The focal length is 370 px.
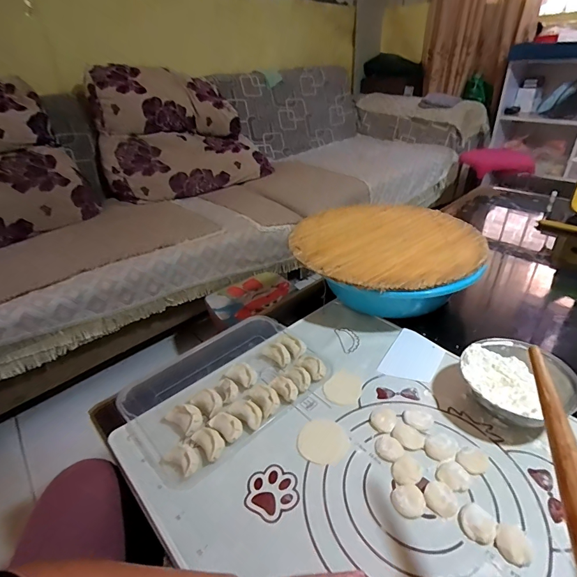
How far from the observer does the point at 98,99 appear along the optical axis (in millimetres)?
1294

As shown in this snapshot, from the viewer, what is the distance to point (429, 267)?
0.706 m

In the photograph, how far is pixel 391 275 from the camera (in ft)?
2.267

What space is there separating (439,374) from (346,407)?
0.579ft

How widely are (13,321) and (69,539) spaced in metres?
0.653

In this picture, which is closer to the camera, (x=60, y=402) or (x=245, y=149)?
(x=60, y=402)

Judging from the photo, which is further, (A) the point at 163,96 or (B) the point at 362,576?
(A) the point at 163,96

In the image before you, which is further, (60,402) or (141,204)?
(141,204)

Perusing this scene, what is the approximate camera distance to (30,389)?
106.3 cm

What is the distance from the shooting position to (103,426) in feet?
1.849

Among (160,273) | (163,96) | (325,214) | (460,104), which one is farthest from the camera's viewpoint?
(460,104)

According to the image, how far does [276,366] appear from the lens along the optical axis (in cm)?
66.4

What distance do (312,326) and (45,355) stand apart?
74.6 centimetres

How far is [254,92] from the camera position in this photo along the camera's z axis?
2.041 m

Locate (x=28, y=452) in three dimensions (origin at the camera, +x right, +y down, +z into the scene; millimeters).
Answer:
(-812, 513, 1164)

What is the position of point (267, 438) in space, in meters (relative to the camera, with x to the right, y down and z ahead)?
(-0.030, 0.217, 0.539)

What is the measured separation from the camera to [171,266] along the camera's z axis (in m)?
1.180

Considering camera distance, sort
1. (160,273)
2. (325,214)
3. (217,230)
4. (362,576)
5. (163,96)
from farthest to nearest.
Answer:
(163,96) > (217,230) > (160,273) > (325,214) > (362,576)

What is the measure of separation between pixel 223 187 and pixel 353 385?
4.306 ft

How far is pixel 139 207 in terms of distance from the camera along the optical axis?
1.603 meters

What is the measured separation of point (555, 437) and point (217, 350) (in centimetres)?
53.9

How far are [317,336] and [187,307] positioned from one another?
70.6cm

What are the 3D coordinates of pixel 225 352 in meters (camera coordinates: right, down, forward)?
(-0.119, 0.121, 0.703)
